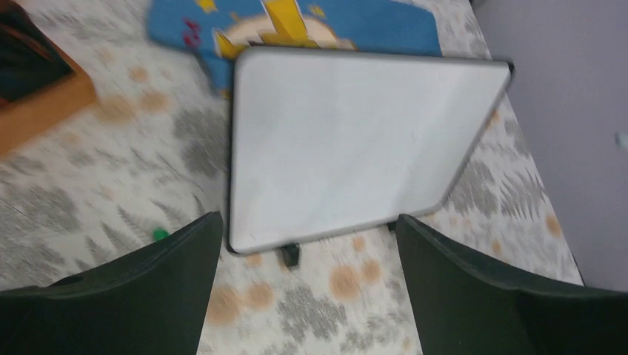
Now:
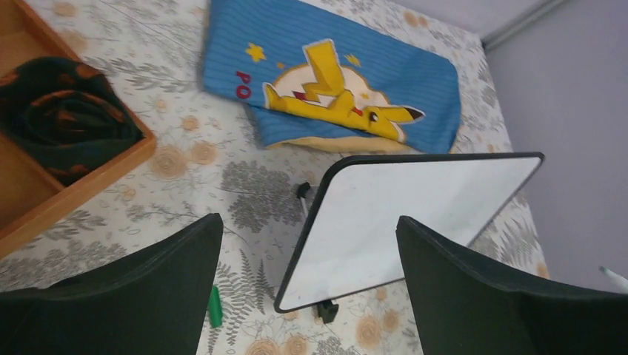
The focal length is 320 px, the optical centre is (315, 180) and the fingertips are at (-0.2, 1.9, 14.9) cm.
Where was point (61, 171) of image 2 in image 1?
out of view
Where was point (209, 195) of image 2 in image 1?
[160, 142]
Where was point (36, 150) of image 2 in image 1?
out of view
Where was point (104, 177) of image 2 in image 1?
[33, 116]
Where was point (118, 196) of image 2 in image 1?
[60, 143]
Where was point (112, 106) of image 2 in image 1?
[33, 39]
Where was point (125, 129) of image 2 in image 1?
[49, 63]
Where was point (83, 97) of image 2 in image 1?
[6, 33]
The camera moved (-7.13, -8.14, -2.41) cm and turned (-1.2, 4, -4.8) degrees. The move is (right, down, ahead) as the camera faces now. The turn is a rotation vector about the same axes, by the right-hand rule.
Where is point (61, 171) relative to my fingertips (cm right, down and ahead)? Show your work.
Match in image 1: out of view, so can't triangulate
Depth ≈ 26.0 cm
Right of the camera ≈ -21.0 cm
Down from the camera ≈ -0.8 cm
Offset = (right, down, depth) - fingertips = (-21.0, -0.8, 26.0) - (-0.2, 1.9, 14.9) = (-20.8, -2.7, 11.1) cm
Between the fingers? no
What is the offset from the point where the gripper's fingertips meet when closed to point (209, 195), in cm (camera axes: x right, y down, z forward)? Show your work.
Match in image 1: (160, 142)
Lens distortion: small
With the camera's turn undone = (160, 142) rotated by (1.2, -4, 4.8) degrees = (135, 119)
Shift in y = 119 - 195 = -76 px
Pixels from centre = 119 - 180 = -61 px
Depth = (focal length · move down - pixels from centre · move ahead) / shift = (320 · (-8.14) - (-61) · (-2.41)) / (-76) = (-2604.8 - 147.01) / (-76) = -2751.81 / (-76) = 36.2 cm
Right of the camera = (x - centre x) · depth / focal length = (209 - 315) · 36.2 / 320 = -12.0 cm
Down from the camera = (y - centre y) · depth / focal length = (195 - 180) · 36.2 / 320 = 1.7 cm
Offset = (right, down, depth) - fingertips = (-12.0, 1.7, 36.2) - (-0.2, 1.9, 14.9) = (-11.8, -0.2, 21.3) cm
Between the fingers? no
